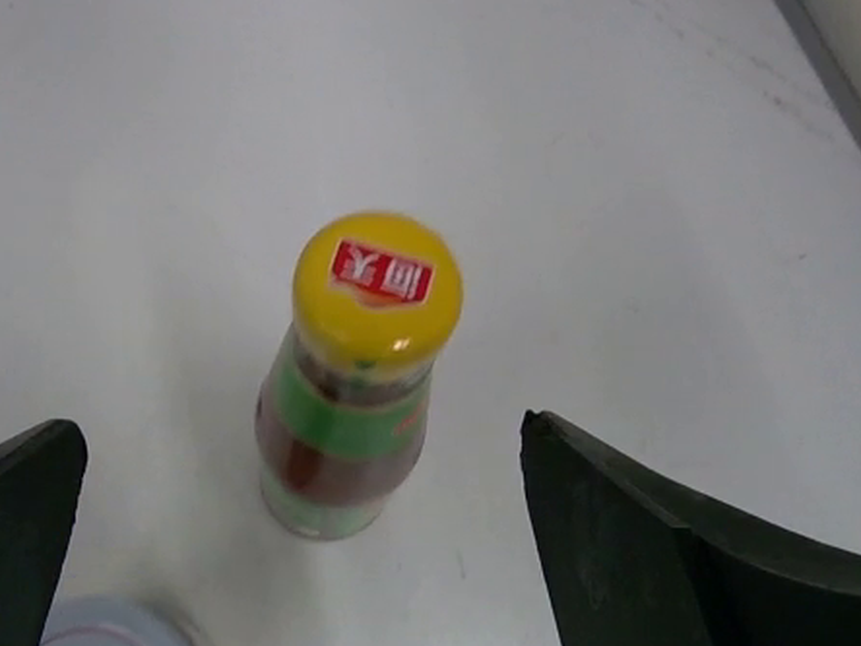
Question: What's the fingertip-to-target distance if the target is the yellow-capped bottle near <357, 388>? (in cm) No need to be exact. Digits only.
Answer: 2

